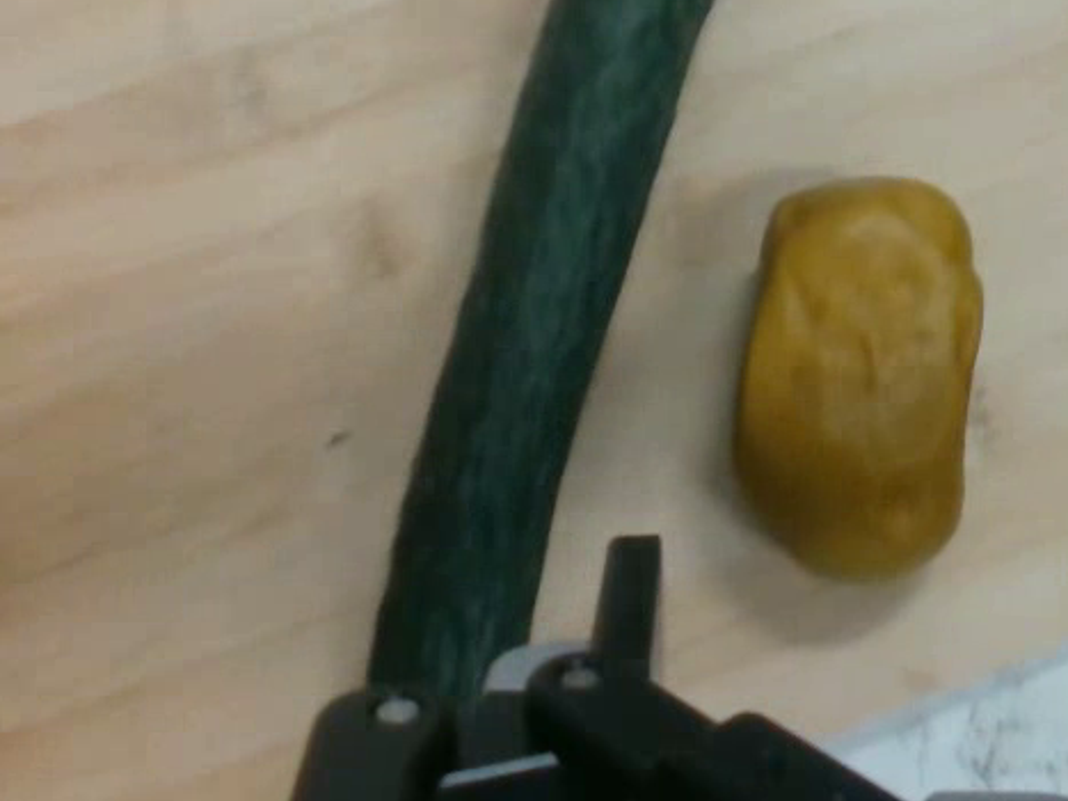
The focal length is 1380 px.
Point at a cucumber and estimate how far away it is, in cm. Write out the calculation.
Location: (572, 239)
Endpoints: (487, 209), (632, 252)
Size in the image = √((632 - 487)² + (252 - 209)²) = 151 px
True size ≈ 3.5 cm
Distance from the camera = focal length × true size / size in the image = 1380 × 3.5 / 151 = 32.0 cm
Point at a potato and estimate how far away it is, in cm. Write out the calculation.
Location: (861, 371)
Endpoints: (836, 577), (878, 178)
Size in the image = √((878 - 836)² + (577 - 178)²) = 401 px
True size ≈ 9.1 cm
Distance from the camera = focal length × true size / size in the image = 1380 × 9.1 / 401 = 31.3 cm
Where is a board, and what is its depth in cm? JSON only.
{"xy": [184, 239], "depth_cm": 34.8}
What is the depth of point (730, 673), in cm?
32.8
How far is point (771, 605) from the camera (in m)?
0.33
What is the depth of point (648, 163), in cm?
33.3
